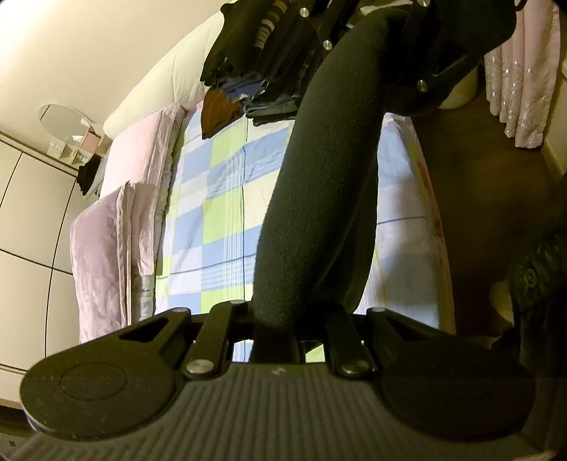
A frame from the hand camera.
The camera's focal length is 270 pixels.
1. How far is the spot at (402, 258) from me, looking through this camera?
37.8 cm
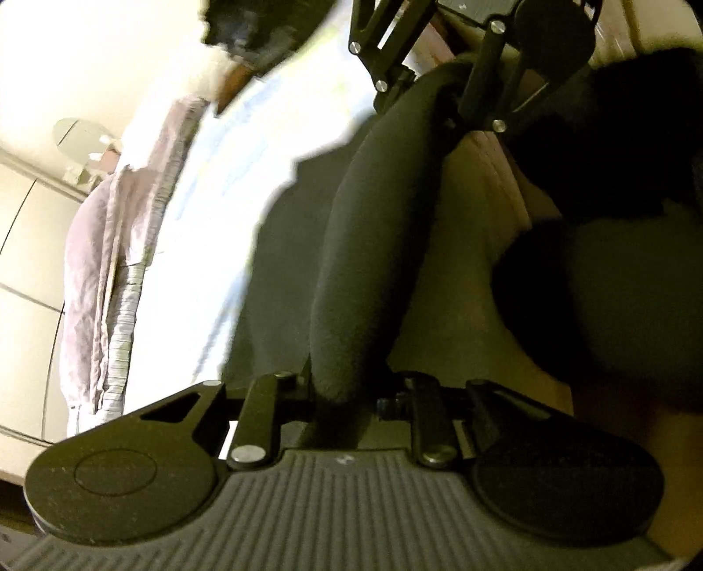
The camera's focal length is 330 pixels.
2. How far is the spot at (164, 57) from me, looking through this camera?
108.7 cm
